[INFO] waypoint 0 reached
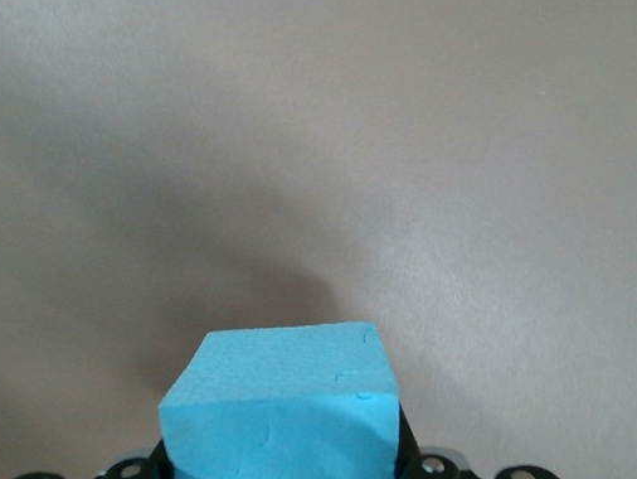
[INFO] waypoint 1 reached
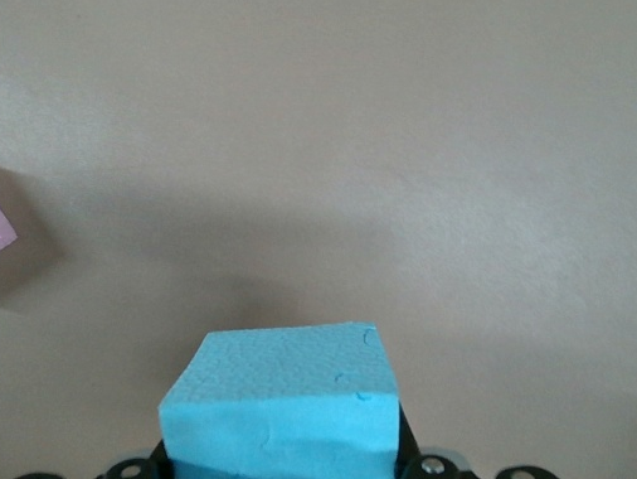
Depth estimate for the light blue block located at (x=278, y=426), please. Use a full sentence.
The light blue block located at (x=278, y=426) lies at roughly 4.6in from the camera.

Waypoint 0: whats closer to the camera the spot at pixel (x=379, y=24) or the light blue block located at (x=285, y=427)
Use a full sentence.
The nearer to the camera, of the spot at pixel (x=379, y=24) and the light blue block located at (x=285, y=427), is the light blue block located at (x=285, y=427).

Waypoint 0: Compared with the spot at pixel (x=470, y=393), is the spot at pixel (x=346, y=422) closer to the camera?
yep

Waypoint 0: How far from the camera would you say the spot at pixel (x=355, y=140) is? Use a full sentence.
The spot at pixel (x=355, y=140) lies at roughly 9.1in from the camera.

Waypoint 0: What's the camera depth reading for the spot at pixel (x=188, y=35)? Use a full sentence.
The spot at pixel (x=188, y=35) lies at roughly 9.1in from the camera.

